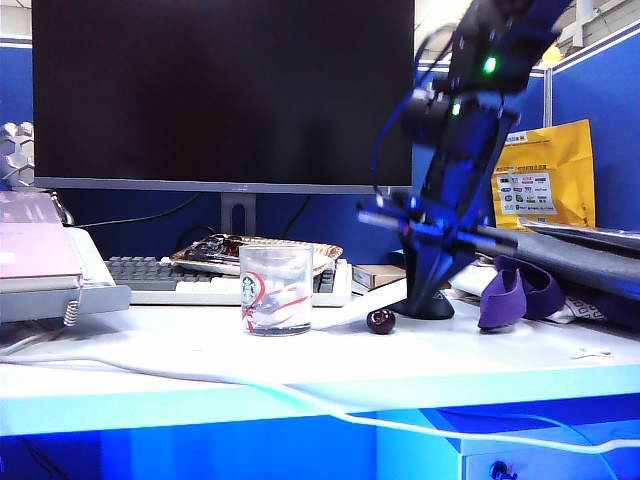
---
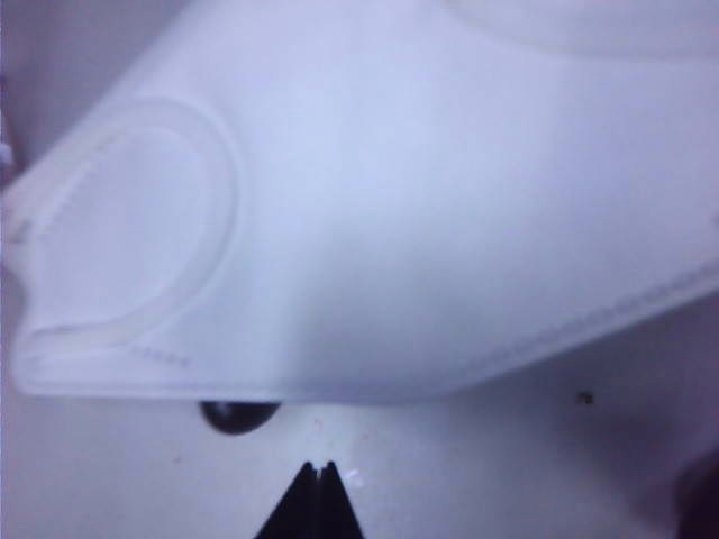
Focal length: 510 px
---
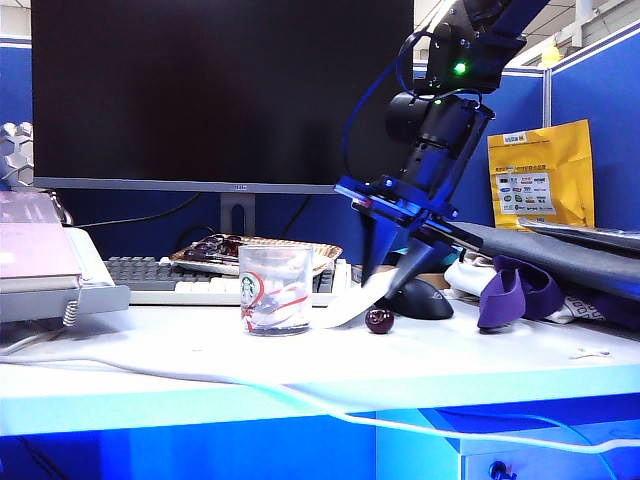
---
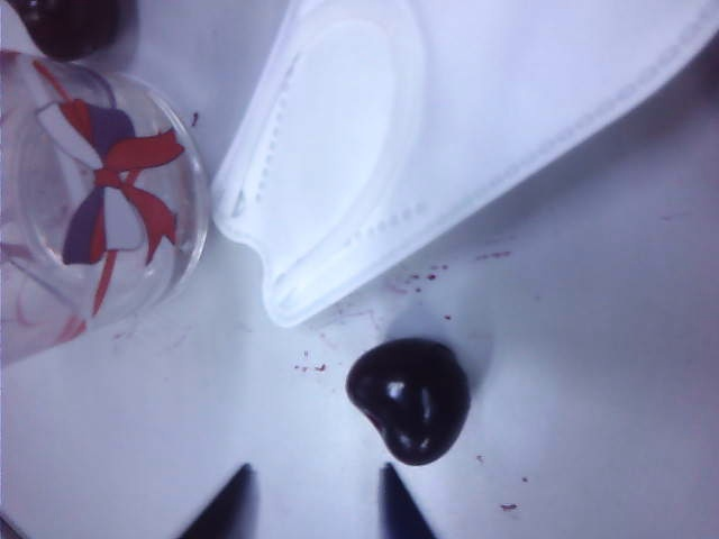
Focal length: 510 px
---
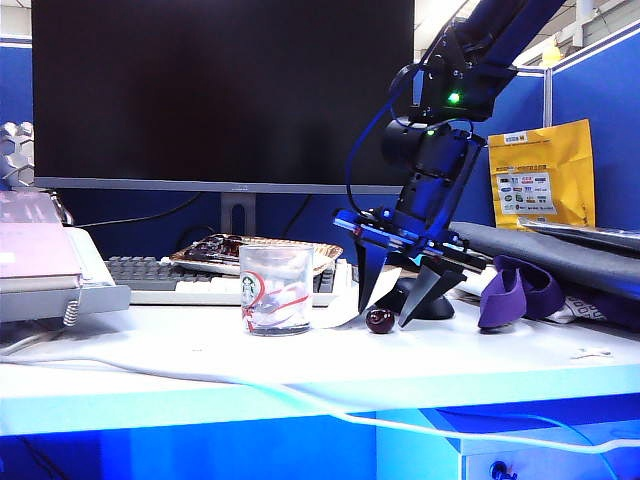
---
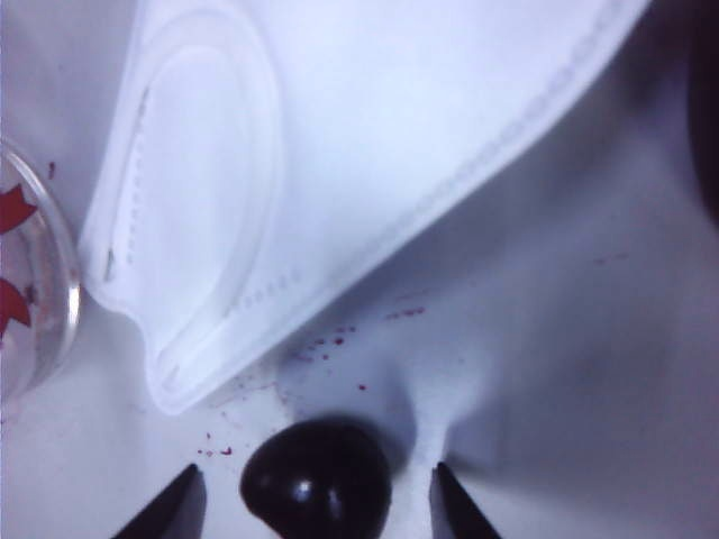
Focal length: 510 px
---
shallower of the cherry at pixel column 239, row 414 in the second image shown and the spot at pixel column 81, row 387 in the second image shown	the cherry at pixel column 239, row 414 in the second image shown
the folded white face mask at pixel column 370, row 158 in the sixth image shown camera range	3 in
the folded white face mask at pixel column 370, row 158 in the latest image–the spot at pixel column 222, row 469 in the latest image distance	4 in
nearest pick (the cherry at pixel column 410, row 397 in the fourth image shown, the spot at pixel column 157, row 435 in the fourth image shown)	the cherry at pixel column 410, row 397 in the fourth image shown
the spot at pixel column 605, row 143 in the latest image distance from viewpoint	3 in
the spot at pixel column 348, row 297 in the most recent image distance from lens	4 in
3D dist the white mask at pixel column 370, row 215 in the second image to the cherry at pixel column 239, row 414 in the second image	2 in
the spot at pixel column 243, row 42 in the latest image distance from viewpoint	3 in
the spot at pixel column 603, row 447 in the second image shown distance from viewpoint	4 in
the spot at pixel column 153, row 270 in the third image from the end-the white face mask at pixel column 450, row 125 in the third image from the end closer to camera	the white face mask at pixel column 450, row 125 in the third image from the end
